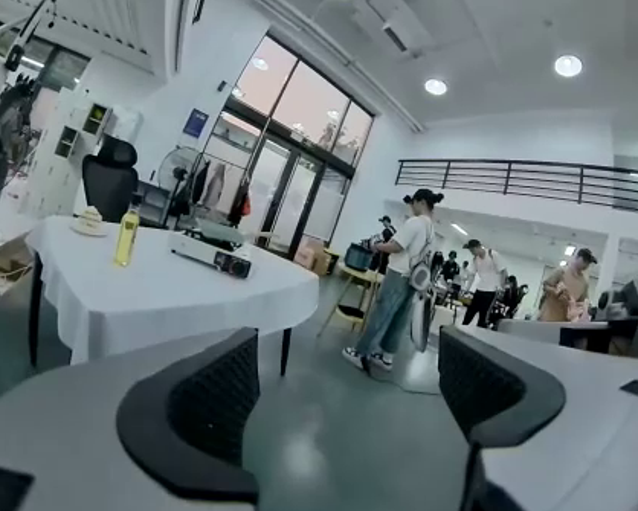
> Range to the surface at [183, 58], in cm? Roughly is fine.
254 cm
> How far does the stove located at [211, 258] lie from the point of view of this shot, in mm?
845 mm
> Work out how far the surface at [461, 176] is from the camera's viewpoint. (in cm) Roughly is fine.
462 cm
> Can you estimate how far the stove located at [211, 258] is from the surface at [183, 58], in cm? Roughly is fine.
381 cm
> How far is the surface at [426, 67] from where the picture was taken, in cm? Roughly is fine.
392 cm
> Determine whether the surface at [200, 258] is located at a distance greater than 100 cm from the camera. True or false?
false
